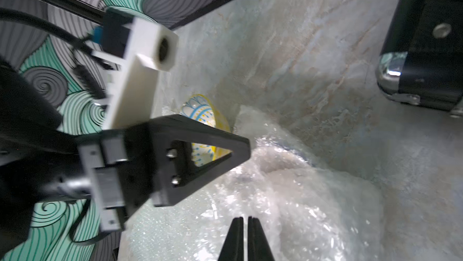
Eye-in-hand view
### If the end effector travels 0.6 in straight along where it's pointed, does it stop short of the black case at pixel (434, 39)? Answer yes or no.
yes

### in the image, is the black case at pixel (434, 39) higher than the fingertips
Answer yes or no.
Yes.

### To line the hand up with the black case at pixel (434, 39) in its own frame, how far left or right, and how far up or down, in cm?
You'd move 9.7 cm to the right and 8.5 cm up.

